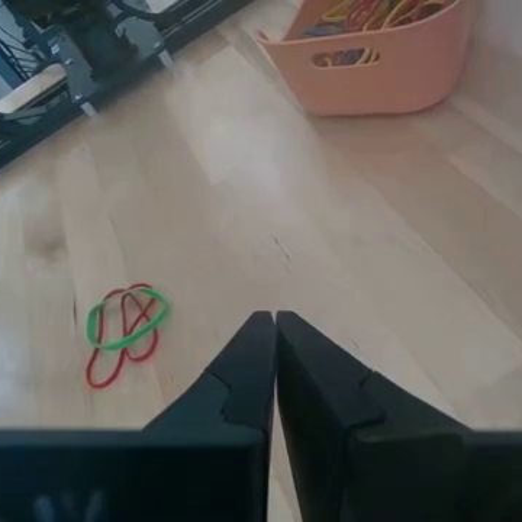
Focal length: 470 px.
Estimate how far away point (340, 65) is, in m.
0.317
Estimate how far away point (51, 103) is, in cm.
55.6
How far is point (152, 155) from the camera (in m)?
0.452
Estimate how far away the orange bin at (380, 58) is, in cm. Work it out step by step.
Real size ≈ 13.1 cm
Edges: (268, 58), (464, 58)
Size in pixels = 464 - 268 = 196 px
Distance = focal length × real size / size in pixels = 470 × 13.1 / 196 = 31.4 cm
